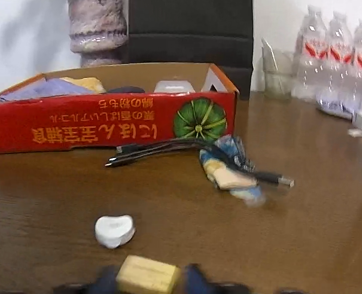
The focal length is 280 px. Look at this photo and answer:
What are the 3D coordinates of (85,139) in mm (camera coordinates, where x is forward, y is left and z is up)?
(317, 110, 12)

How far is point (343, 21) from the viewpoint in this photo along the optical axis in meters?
0.521

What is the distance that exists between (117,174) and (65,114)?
96 millimetres

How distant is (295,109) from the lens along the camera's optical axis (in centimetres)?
53.3

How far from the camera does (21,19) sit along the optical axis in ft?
2.265

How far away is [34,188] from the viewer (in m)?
0.253

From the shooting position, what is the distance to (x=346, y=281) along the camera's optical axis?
0.511 feet

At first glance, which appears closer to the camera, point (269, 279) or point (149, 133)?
point (269, 279)

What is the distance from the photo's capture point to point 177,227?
0.678ft

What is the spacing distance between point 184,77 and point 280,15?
296 mm

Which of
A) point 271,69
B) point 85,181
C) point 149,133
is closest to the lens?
point 85,181

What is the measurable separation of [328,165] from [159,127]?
20.8 cm

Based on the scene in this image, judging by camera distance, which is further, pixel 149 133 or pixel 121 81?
pixel 121 81

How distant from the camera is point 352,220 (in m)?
0.217

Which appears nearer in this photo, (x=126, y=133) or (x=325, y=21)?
(x=126, y=133)

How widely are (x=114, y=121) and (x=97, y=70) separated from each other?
0.786 ft

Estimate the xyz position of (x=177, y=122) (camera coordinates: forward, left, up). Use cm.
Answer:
(30.7, 0.4, 2.7)

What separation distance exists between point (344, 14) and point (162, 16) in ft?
1.348

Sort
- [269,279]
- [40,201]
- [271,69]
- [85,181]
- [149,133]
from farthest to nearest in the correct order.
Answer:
1. [271,69]
2. [149,133]
3. [85,181]
4. [40,201]
5. [269,279]

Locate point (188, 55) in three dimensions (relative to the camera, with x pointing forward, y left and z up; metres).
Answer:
(0.554, -0.018, 0.187)

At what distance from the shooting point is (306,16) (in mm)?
553

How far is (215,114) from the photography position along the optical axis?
303 millimetres

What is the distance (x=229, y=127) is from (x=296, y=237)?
14.8cm
